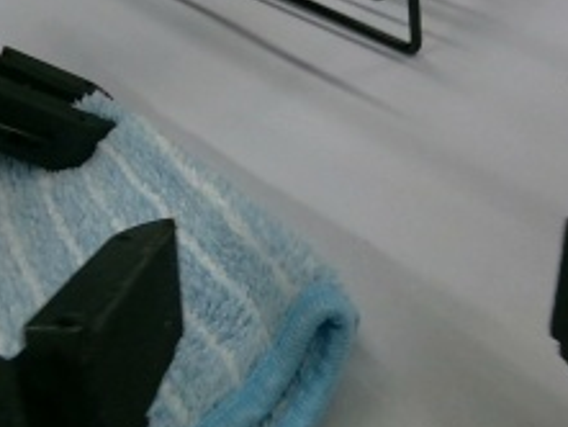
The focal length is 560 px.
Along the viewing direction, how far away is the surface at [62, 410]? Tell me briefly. Looking through the camera, the surface at [62, 410] is about 68 millimeters away.
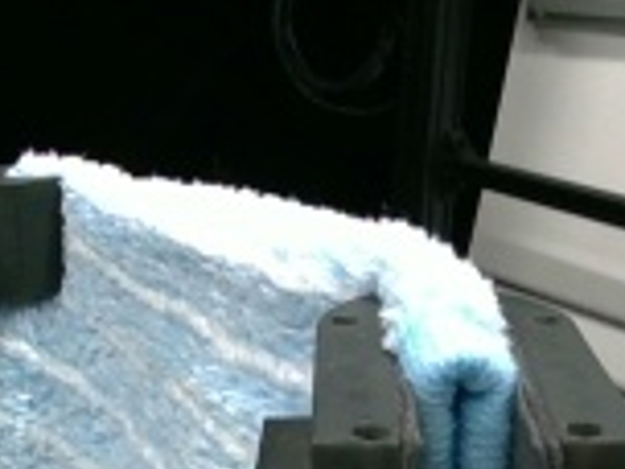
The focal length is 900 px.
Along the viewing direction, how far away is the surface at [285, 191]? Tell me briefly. Looking through the camera, the surface at [285, 191] is about 1545 millimeters away.
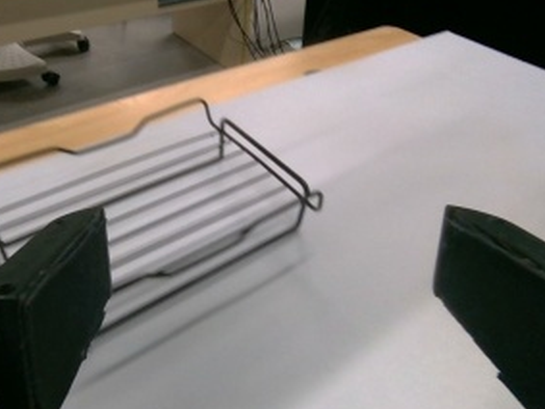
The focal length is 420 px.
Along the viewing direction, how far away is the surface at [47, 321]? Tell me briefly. Looking through the camera, the surface at [47, 321] is about 63 millimeters away.
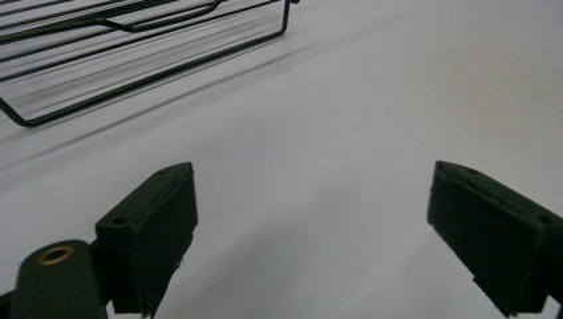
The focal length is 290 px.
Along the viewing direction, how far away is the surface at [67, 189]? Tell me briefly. Looking through the camera, the surface at [67, 189] is about 152 millimeters away.
